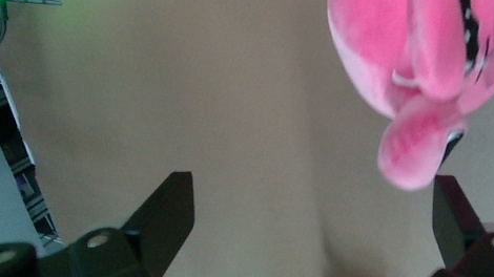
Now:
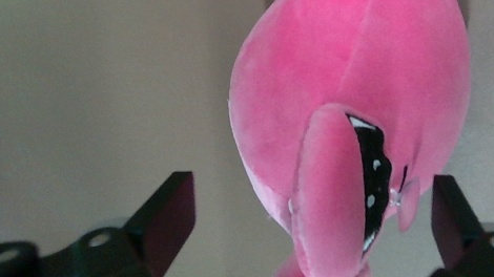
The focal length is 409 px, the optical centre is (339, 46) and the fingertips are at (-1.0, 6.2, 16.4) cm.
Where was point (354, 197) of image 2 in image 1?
[457, 22]
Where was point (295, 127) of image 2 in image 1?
[396, 7]
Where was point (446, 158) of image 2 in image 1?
out of view
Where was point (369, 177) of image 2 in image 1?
[464, 19]
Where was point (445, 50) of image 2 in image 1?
out of view
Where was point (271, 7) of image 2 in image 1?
out of view
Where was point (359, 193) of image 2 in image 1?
[460, 23]
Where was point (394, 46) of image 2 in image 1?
out of view
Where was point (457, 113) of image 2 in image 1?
out of view
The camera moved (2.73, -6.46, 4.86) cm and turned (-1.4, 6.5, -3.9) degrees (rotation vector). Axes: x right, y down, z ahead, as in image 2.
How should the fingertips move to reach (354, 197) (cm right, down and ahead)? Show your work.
Same point in image 1: (457, 22)
Lens distortion: small
Corrected for the turn = (457, 22) rotated by (1.4, -6.5, 3.9) degrees = (410, 19)
Disparity in y = 19 − 197 = -178 px
Pixels from centre = 19 − 46 = -27 px
Depth = (focal length × move down − pixels from centre × move ahead) / disparity = (409 × (-6.46) − (-27) × 4.86) / (-178) = (-2642.14 − (-131.22)) / (-178) = -2510.92 / (-178) = 14.1 cm
Right of the camera = (x − centre x) × depth / focal length = (354 − 339) × 14.1 / 409 = 0.5 cm
Down from the camera = (y − centre y) × depth / focal length = (197 − 46) × 14.1 / 409 = 5.2 cm
Offset = (right, down, depth) − fingertips = (0.5, 5.2, 14.1) − (-1.0, 6.2, 16.4) = (1.5, -1.0, -2.3) cm
Between the fingers? maybe
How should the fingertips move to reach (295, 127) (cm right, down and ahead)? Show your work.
Same point in image 1: (396, 7)
Lens distortion: small
Corrected for the turn = (396, 7) rotated by (1.4, -6.5, 3.9) degrees = (352, 0)
Disparity in y = 0 − 127 = -127 px
Pixels from centre = 0 − 46 = -46 px
Depth = (focal length × move down − pixels from centre × move ahead) / disparity = (409 × (-6.46) − (-46) × 4.86) / (-127) = (-2642.14 − (-223.56)) / (-127) = -2418.58 / (-127) = 19.0 cm
Right of the camera = (x − centre x) × depth / focal length = (295 − 339) × 19.0 / 409 = -2.0 cm
Down from the camera = (y − centre y) × depth / focal length = (127 − 46) × 19.0 / 409 = 3.8 cm
Offset = (right, down, depth) − fingertips = (-2.0, 3.8, 19.0) − (-1.0, 6.2, 16.4) = (-1.0, -2.4, 2.6) cm
Between the fingers? no
